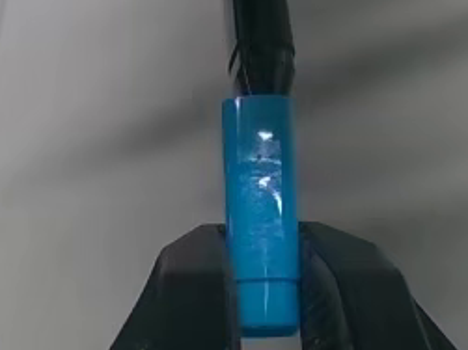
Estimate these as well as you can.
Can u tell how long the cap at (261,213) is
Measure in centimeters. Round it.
3cm.
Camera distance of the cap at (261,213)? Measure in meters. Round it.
0.10m.
